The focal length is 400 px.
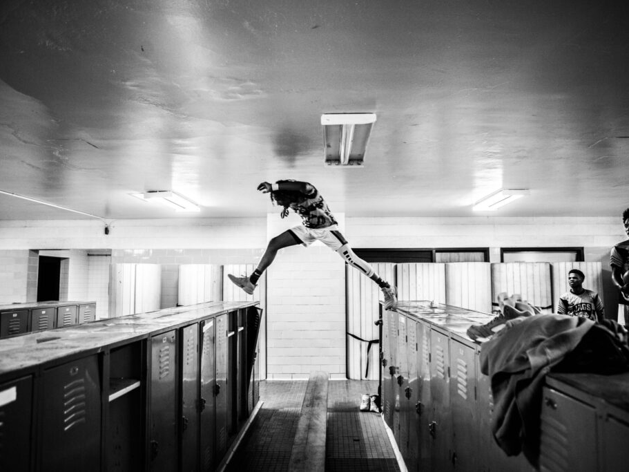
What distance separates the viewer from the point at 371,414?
5.56 meters

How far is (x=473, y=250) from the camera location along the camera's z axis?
7916 millimetres

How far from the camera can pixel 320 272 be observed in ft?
24.0

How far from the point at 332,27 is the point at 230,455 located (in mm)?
4099

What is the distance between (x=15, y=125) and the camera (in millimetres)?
3133

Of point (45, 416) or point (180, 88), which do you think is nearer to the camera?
point (45, 416)

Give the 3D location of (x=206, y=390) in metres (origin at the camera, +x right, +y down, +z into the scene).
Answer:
(-0.94, 1.34, 3.51)

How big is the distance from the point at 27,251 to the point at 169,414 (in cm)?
739

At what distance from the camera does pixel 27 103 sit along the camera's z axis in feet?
8.99

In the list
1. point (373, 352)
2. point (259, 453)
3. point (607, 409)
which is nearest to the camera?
point (607, 409)

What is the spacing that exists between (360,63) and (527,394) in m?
1.80

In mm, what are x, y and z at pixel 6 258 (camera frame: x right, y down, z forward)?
(-6209, 459, 8301)

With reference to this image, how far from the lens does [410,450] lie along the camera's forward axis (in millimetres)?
3568

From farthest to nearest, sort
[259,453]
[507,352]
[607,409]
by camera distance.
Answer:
[259,453]
[507,352]
[607,409]

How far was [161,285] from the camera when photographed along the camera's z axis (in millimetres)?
7982

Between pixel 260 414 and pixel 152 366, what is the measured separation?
351cm

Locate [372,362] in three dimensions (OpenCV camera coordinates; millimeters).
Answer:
(1053, 2280, 7204)

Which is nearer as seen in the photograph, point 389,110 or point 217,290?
point 389,110

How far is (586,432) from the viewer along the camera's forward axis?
45.5 inches

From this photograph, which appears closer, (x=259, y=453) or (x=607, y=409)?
(x=607, y=409)

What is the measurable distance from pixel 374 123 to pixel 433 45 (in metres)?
1.05

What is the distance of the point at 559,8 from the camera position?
1730 mm

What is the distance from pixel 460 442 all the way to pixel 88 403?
6.38 ft
